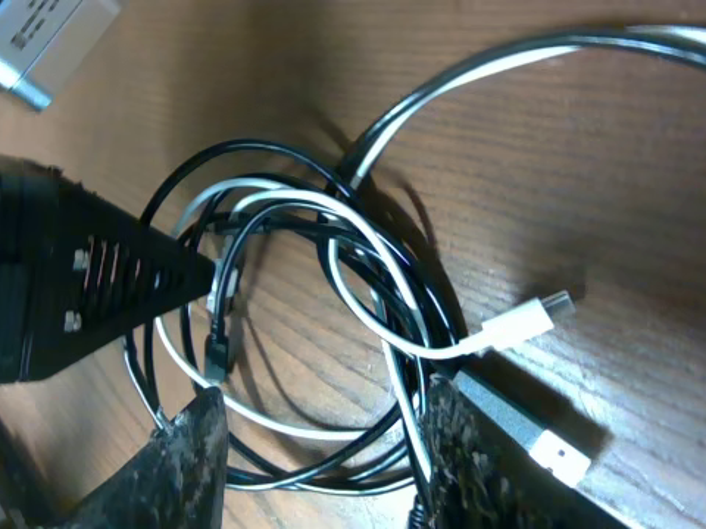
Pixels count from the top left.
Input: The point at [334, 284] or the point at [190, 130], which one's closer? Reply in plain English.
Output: The point at [334, 284] sits closer.
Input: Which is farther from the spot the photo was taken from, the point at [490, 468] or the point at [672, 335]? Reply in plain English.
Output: The point at [672, 335] is further away.
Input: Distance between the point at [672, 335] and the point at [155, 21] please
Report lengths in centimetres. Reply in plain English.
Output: roughly 28.1 cm
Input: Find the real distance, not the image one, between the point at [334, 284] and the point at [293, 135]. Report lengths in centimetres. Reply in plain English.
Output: Approximately 6.9 cm.
